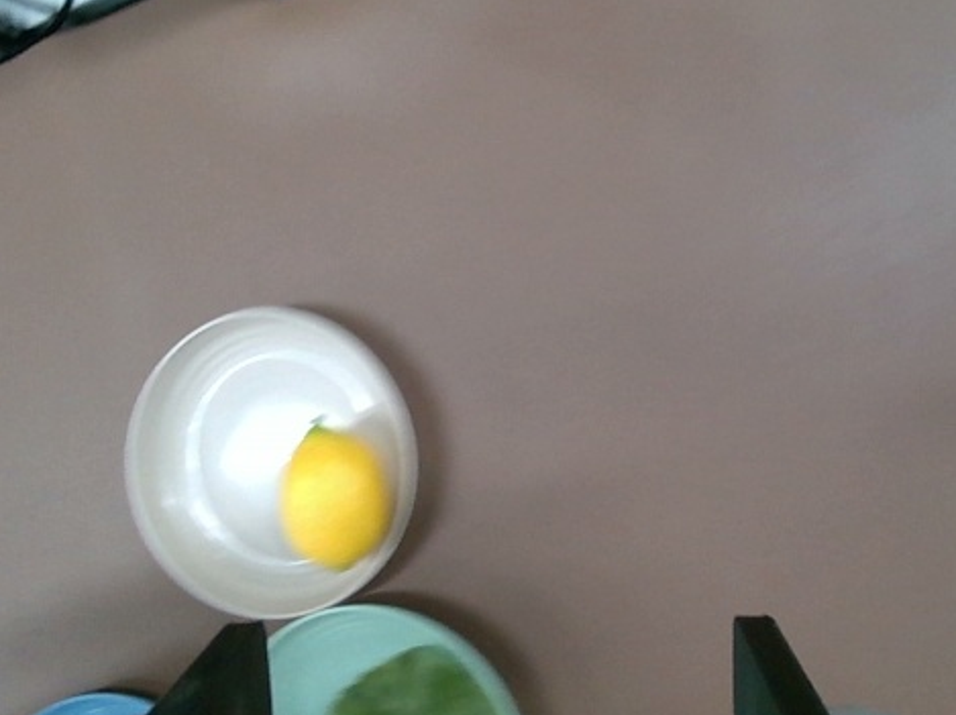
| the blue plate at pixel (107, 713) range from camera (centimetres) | 54 |
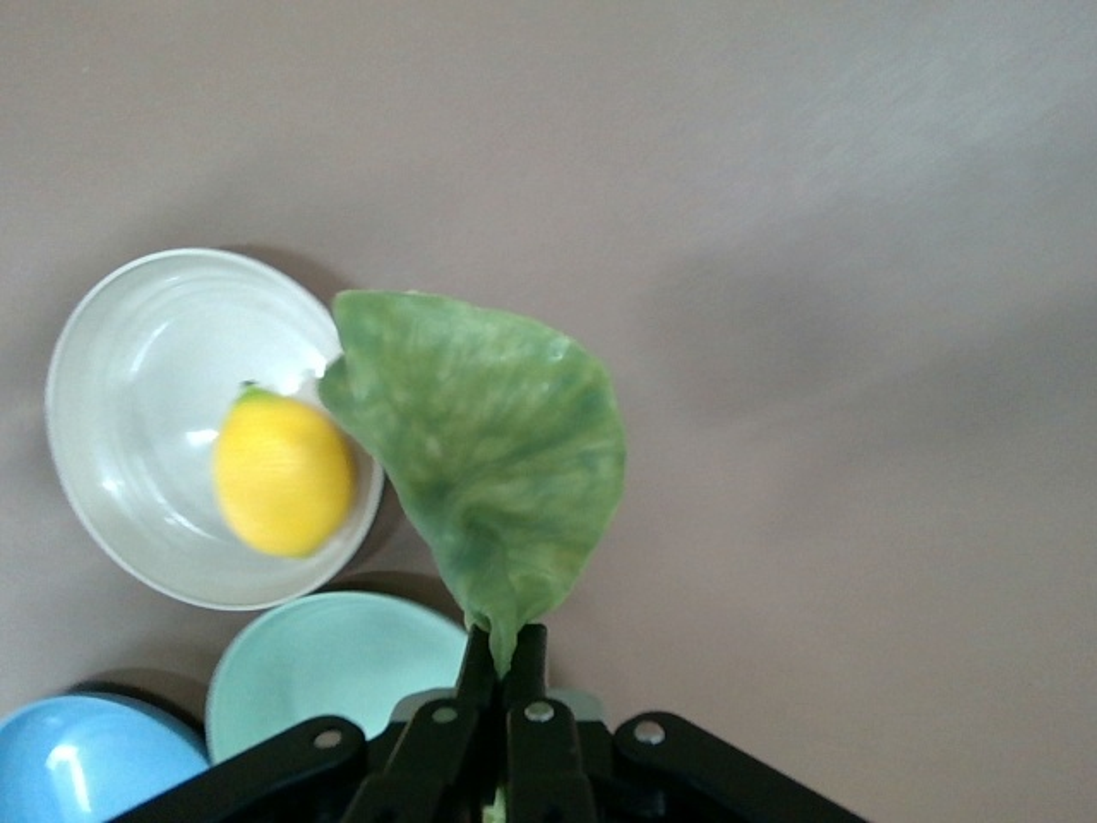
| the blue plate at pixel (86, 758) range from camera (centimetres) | 43 |
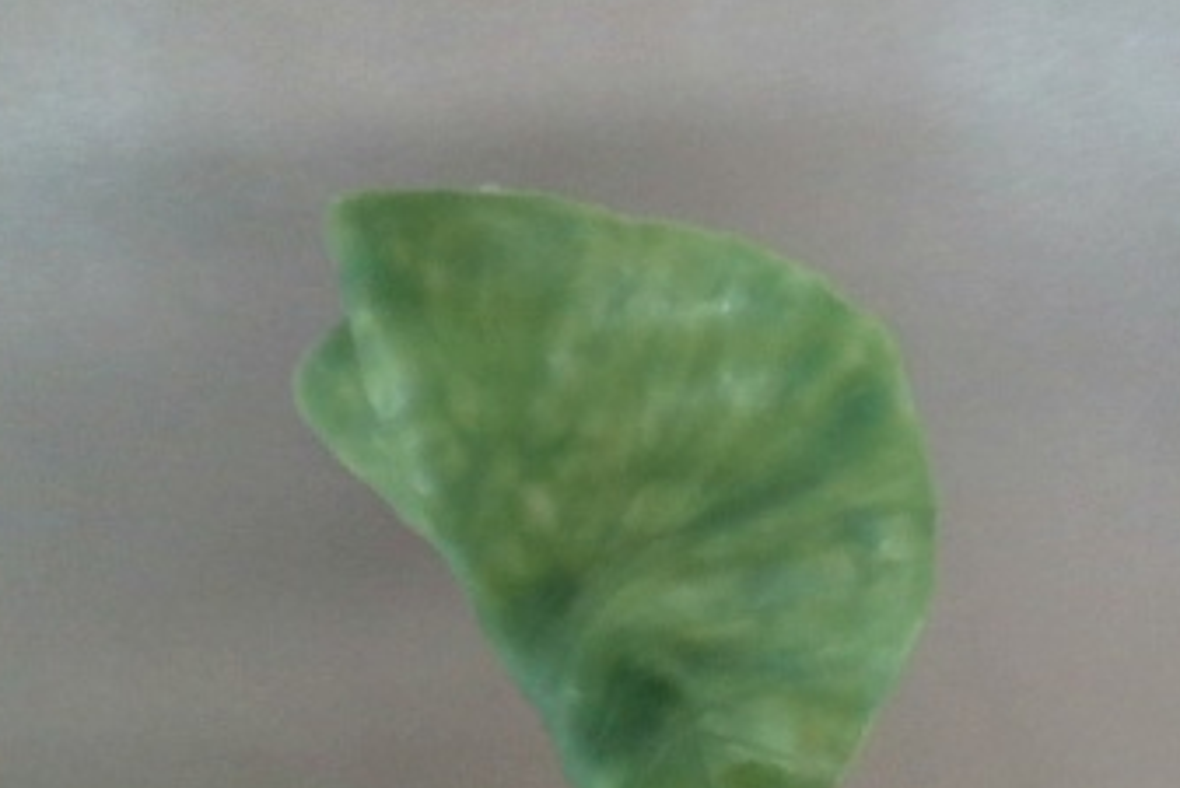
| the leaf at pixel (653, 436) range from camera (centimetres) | 18 |
